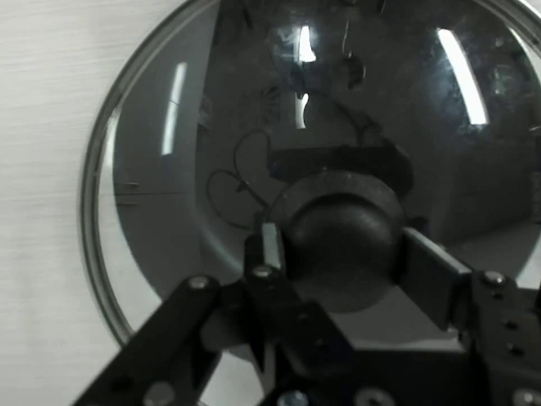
From the camera, how far is pixel <434, 224>? Roughly is fine.
Answer: 20 cm, roughly.
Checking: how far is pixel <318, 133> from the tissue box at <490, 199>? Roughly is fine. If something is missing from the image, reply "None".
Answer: None
Distance of pixel <19, 140> relative to the knob at <341, 265>? Roughly is fine. If something is missing from the image, reply "None".
Answer: The distance is about 33 cm.
